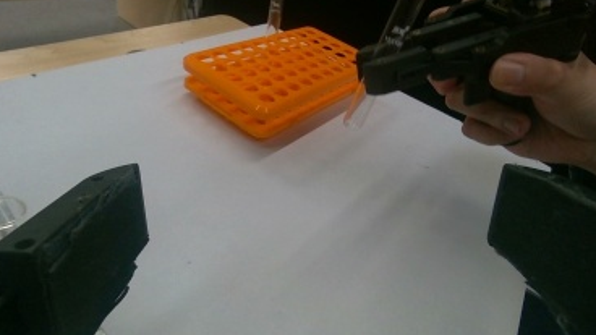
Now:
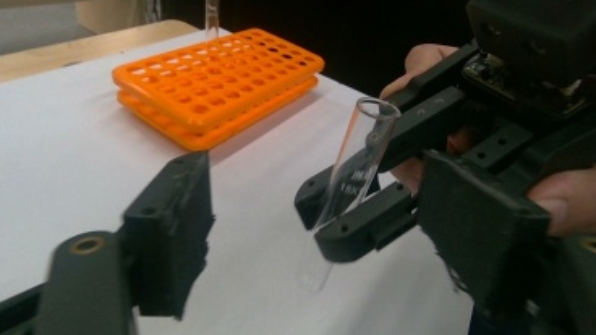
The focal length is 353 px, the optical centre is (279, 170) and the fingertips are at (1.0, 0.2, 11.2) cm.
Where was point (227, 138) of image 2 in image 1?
[287, 127]
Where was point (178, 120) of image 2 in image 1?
[246, 107]
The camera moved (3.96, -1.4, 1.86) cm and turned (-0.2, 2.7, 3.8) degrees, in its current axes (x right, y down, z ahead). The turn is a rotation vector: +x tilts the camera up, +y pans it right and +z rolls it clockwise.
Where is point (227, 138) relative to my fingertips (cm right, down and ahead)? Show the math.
In image 1: (287, 127)
Lens distortion: small
Without the rotation = (287, 127) rotated by (0.2, -2.7, -3.8) degrees = (267, 126)
Disparity in x = 267 - 227 = 40 px
Pixels from centre = 267 - 279 = -12 px
Depth = (focal length * move right - pixels from centre * move ahead) / disparity = (353 * 3.96 - (-12) * 1.86) / 40 = (1397.88 - (-22.32)) / 40 = 1420.2 / 40 = 35.5 cm
Right of the camera = (x - centre x) * depth / focal length = (227 - 279) * 35.5 / 353 = -5.2 cm
Down from the camera = (y - centre y) * depth / focal length = (138 - 170) * 35.5 / 353 = -3.2 cm
From the fingertips = (right, down, depth) - fingertips = (-5.2, -3.2, 35.5) - (1.0, 0.2, 11.2) = (-6.2, -3.4, 24.3) cm
Would closing now pinch that exact spot? no
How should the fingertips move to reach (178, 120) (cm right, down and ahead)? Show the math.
In image 1: (246, 107)
Lens distortion: small
Without the rotation = (246, 107) rotated by (0.2, -2.7, -3.8) degrees = (225, 108)
Disparity in x = 225 - 178 = 47 px
Pixels from centre = 225 - 279 = -54 px
Depth = (focal length * move right - pixels from centre * move ahead) / disparity = (353 * 3.96 - (-54) * 1.86) / 47 = (1397.88 - (-100.44)) / 47 = 1498.32 / 47 = 31.9 cm
Right of the camera = (x - centre x) * depth / focal length = (178 - 279) * 31.9 / 353 = -9.1 cm
Down from the camera = (y - centre y) * depth / focal length = (120 - 170) * 31.9 / 353 = -4.5 cm
From the fingertips = (right, down, depth) - fingertips = (-9.1, -4.5, 31.9) - (1.0, 0.2, 11.2) = (-10.1, -4.7, 20.7) cm
Would closing now pinch that exact spot? no
